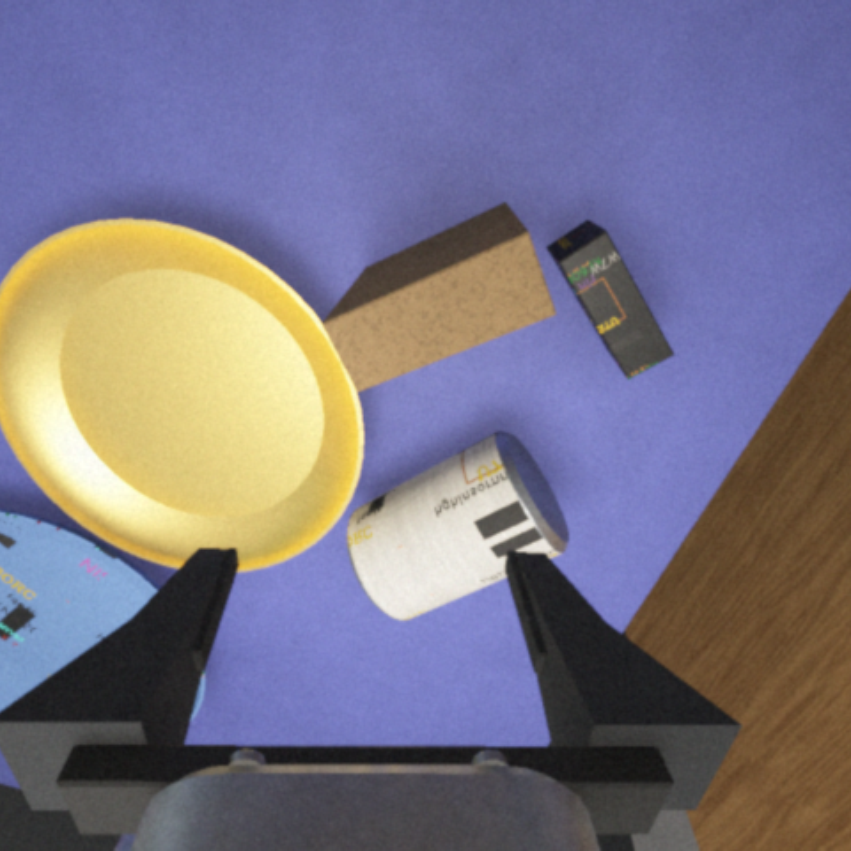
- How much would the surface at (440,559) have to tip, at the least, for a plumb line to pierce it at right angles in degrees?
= 14
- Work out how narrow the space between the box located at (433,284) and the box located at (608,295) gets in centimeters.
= 1
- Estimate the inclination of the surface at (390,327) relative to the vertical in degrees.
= 90
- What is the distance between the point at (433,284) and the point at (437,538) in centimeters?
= 15
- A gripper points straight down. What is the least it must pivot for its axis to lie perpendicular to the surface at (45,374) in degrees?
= 32
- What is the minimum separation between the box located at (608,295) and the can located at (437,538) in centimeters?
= 7
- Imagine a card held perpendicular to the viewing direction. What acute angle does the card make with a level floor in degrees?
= 28
